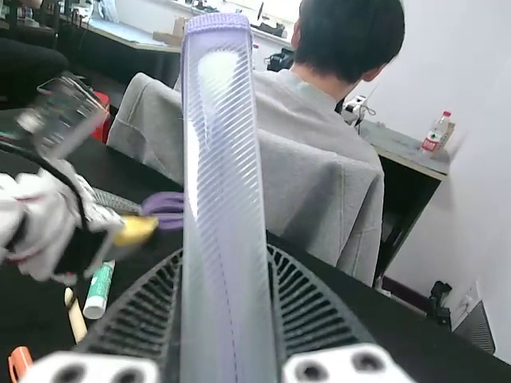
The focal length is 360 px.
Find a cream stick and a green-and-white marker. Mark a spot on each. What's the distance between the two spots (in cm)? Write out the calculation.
Cream stick: at (74, 315), depth ~ 34.6 cm
Green-and-white marker: at (100, 291), depth ~ 36.0 cm
Gap in the image plane ~ 2.6 cm
Depth gap = 36.0 - 34.6 = 1.4 cm
Distance = sqrt(gap in the image plane**2 + depth gap**2) = sqrt(2.6**2 + 1.4**2) = 3.0 cm
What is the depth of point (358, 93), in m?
2.01
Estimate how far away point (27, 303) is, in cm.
34.9
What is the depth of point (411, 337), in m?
0.46
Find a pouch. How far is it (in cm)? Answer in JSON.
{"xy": [219, 159], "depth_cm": 12.0}
